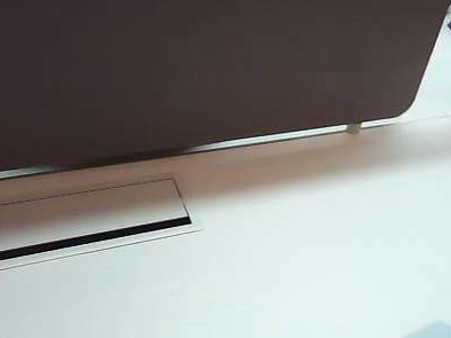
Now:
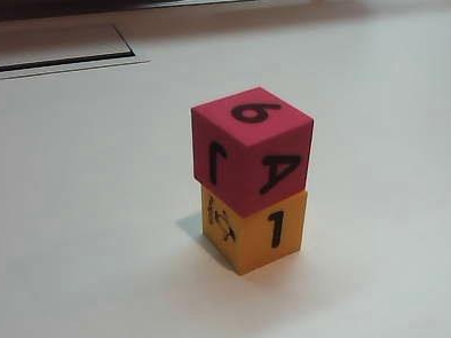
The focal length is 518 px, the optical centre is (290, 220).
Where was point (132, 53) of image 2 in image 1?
[188, 219]
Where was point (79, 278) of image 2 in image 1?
out of view
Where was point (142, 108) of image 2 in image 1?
[197, 294]
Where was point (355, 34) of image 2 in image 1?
[381, 191]
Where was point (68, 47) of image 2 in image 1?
[135, 209]
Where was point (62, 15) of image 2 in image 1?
[128, 162]
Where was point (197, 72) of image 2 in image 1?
[243, 245]
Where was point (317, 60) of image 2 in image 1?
[346, 228]
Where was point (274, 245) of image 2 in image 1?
out of view
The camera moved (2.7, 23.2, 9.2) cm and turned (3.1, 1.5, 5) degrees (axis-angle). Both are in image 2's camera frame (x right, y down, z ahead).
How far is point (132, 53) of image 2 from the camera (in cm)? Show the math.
Match in image 1: (188, 219)
Lens distortion: small
Without the rotation = (188, 219) rotated by (-3.1, -1.5, -5) degrees = (175, 257)
Disparity in y = 257 − 53 = 204 px
Pixels from centre = 257 − 220 = 37 px
Depth = (focal length × move down − pixels from centre × move ahead) ÷ disparity = (518 × 23.2 − 37 × 9.2) ÷ 204 = (12017.6 − 340.4) ÷ 204 = 11677.2 ÷ 204 = 57.2 cm
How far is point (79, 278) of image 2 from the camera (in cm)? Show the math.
Match in image 1: out of view, so can't triangulate
Depth ≈ 32.4 cm
